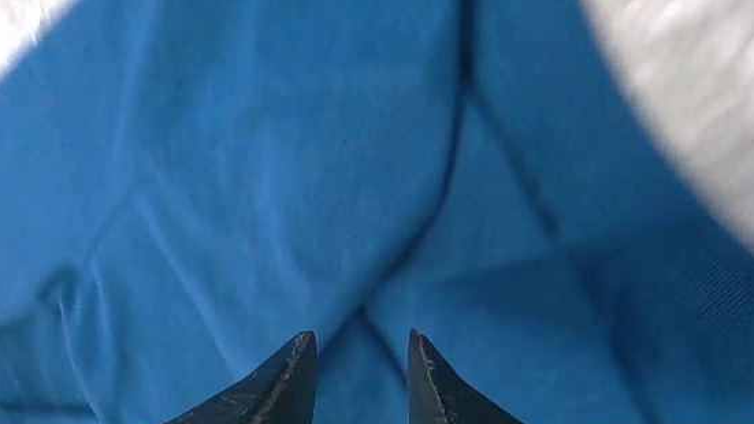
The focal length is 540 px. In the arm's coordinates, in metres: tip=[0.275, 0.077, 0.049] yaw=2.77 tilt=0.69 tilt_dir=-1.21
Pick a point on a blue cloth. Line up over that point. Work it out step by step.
Blue cloth: at (251, 151)
Going straight down, the gripper lands at: (410, 304)
Gap right in the picture ≈ -0.055 m
Gap up in the picture ≈ 0.046 m
Picture right, in the arm's axes = (cos(yaw), sin(yaw)) = (cos(2.77), sin(2.77)) = (-0.932, 0.363)
Picture up, in the arm's axes = (-sin(yaw), cos(yaw)) = (-0.363, -0.932)
Move = gap right × picture right + gap up × picture up = -0.055 × (-0.932, 0.363) + 0.046 × (-0.363, -0.932) = (0.035, -0.063) m
New position = tip + move = (0.275, 0.077) + (0.035, -0.063) = (0.310, 0.014) m
Distance to move = √(0.035² + (-0.063)²) = 0.072 m
Lined up before moving (within 0.02 m)? 0.072 ≥ 0.02, so no
